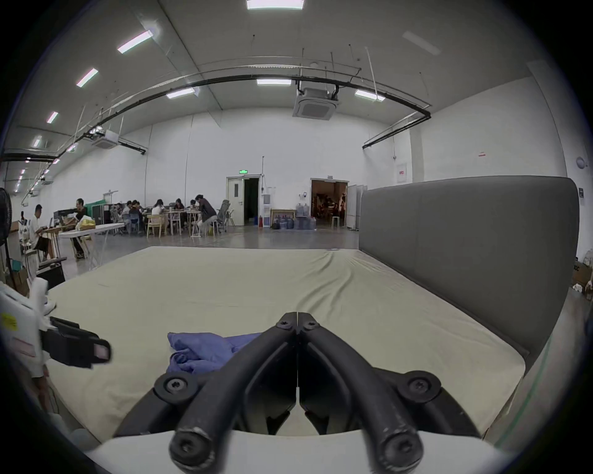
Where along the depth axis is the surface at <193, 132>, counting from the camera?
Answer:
19.6 ft
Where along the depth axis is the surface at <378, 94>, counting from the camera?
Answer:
9.6 ft
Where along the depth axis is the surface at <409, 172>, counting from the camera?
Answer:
20.4 ft
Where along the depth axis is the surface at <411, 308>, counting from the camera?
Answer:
1.8 ft
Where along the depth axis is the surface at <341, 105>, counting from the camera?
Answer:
19.0 ft
